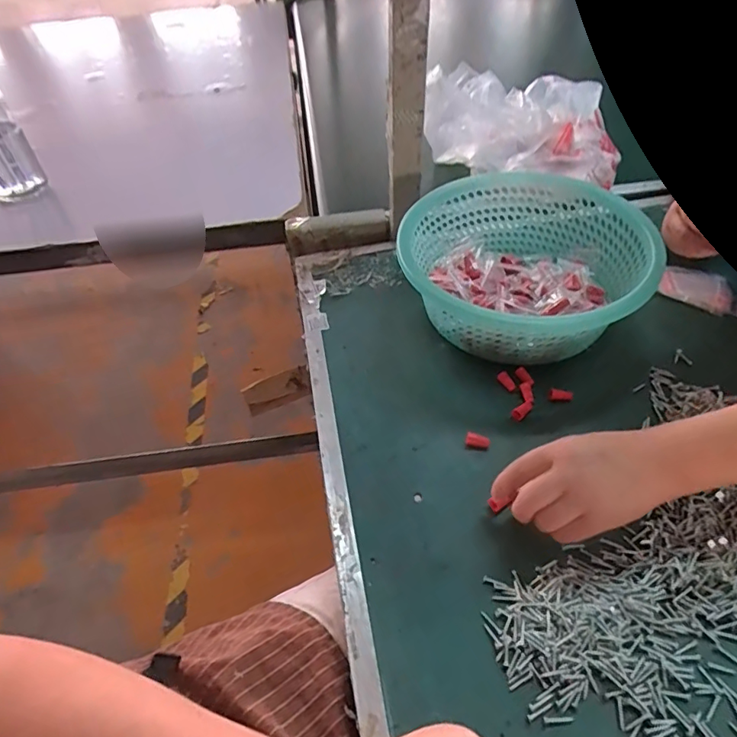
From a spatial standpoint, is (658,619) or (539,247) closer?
(658,619)

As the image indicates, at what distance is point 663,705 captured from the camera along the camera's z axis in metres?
0.35

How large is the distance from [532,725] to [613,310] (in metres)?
0.35

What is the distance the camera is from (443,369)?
0.58 meters

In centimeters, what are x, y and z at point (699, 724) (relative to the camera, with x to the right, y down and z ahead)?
(22.7, 24.4, 34.8)

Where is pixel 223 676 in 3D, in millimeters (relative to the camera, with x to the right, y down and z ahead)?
(-107, 226, 372)

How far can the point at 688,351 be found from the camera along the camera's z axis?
1.864 feet

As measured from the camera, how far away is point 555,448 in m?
0.41

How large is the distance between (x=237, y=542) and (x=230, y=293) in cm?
91.7

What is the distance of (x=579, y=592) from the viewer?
1.317ft

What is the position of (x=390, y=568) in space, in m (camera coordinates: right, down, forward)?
(0.019, 0.171, 0.435)

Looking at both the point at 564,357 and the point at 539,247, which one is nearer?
the point at 564,357

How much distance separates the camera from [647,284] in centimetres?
49.2

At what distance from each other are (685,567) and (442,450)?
0.722 feet

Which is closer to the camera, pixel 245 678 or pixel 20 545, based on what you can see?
pixel 245 678

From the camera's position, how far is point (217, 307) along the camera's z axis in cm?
177.5

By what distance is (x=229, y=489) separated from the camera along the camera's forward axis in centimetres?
125.9

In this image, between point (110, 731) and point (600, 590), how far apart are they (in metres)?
0.35

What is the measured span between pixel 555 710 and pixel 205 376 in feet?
4.62

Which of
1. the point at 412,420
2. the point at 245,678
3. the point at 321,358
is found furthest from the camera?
the point at 321,358

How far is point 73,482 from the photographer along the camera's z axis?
123.4 centimetres

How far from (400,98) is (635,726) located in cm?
64.2

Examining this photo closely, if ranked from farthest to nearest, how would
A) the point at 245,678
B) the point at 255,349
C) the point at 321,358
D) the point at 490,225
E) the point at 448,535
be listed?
1. the point at 255,349
2. the point at 490,225
3. the point at 321,358
4. the point at 448,535
5. the point at 245,678
